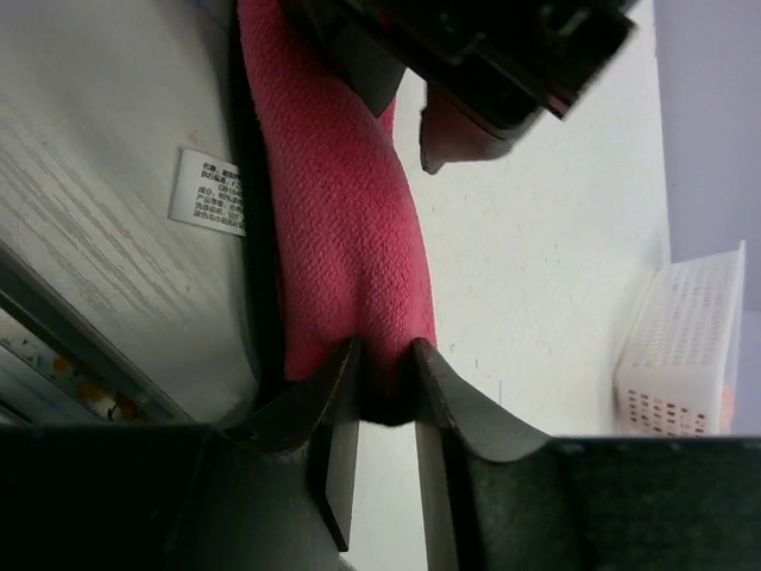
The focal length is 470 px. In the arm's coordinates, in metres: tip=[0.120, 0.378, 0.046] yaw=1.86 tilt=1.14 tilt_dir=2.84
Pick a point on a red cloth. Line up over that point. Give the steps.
Red cloth: at (354, 278)
Where the gripper would land: (385, 349)
Offset right in the picture ~ -0.013 m
Offset up in the picture ~ 0.023 m
Picture right, in the arm's axes = (cos(yaw), sin(yaw)) = (cos(1.86), sin(1.86)) = (-0.285, 0.958)
Picture up, in the arm's axes = (-sin(yaw), cos(yaw)) = (-0.958, -0.285)
Move = offset right * picture right + offset up * picture up = -0.013 * (-0.285, 0.958) + 0.023 * (-0.958, -0.285) = (-0.018, -0.019) m
Target = tip + move = (0.120, 0.378) + (-0.018, -0.019) = (0.102, 0.359) m
Distance to move = sqrt((-0.018)**2 + (-0.019)**2) = 0.026 m
Lined up before the move (within 0.02 m)? 0.026 >= 0.02, so no
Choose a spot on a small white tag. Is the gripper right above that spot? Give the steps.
Small white tag: at (207, 199)
Where the gripper would land: (385, 349)
Offset right in the picture ~ -0.041 m
Offset up in the picture ~ 0.047 m
Picture right, in the arm's axes = (cos(yaw), sin(yaw)) = (cos(1.86), sin(1.86)) = (-0.285, 0.958)
Picture up, in the arm's axes = (-sin(yaw), cos(yaw)) = (-0.958, -0.285)
Move = offset right * picture right + offset up * picture up = -0.041 * (-0.285, 0.958) + 0.047 * (-0.958, -0.285) = (-0.033, -0.053) m
Target = tip + move = (0.120, 0.378) + (-0.033, -0.053) = (0.087, 0.325) m
Distance to move = sqrt((-0.033)**2 + (-0.053)**2) = 0.062 m
Lined up (within 0.02 m)? 0.062 >= 0.02, so no
